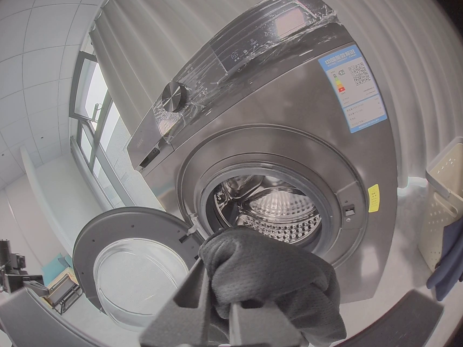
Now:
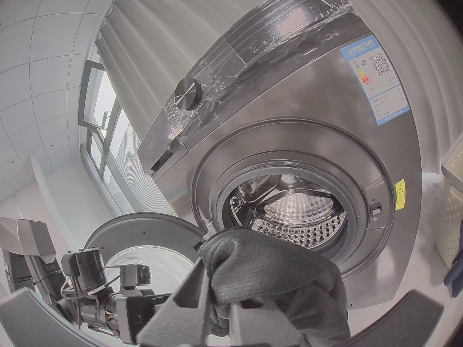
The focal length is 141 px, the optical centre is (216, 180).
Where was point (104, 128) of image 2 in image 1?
[95, 120]
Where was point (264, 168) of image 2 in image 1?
[243, 168]
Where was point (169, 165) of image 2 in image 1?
[157, 162]
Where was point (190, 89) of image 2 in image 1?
[176, 93]
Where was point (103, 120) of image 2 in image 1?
[94, 112]
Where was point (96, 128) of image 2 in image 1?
[87, 120]
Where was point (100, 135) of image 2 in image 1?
[90, 127]
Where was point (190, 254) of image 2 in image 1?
[176, 247]
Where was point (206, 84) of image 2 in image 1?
[191, 88]
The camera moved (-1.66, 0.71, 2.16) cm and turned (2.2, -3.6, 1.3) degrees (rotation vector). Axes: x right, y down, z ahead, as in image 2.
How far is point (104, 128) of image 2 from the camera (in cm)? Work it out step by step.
Same point in image 1: (95, 120)
Lens distortion: too large to triangulate
Depth by eye ≈ 190.5 cm
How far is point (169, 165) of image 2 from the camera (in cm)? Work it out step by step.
Same point in image 1: (157, 162)
Lens distortion: small
Corrected for the turn = (157, 162) rotated by (-2.2, 3.6, -1.3) degrees = (167, 169)
Shift in y = 169 − 165 = 4 px, too small to triangulate
Depth by eye ≈ 33.9 cm
